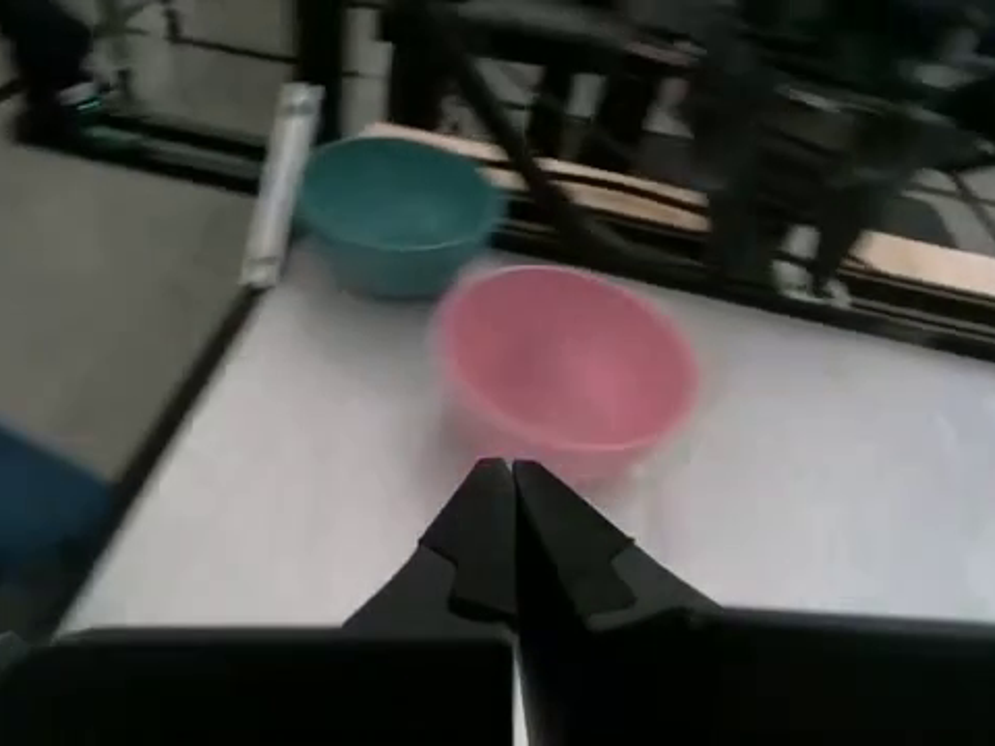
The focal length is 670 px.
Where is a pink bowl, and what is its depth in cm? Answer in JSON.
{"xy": [571, 365], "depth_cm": 44.7}
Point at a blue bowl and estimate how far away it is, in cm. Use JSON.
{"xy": [399, 208], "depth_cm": 54.1}
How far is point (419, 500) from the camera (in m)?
0.377
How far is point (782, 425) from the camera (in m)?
0.466
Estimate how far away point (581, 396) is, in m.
0.443
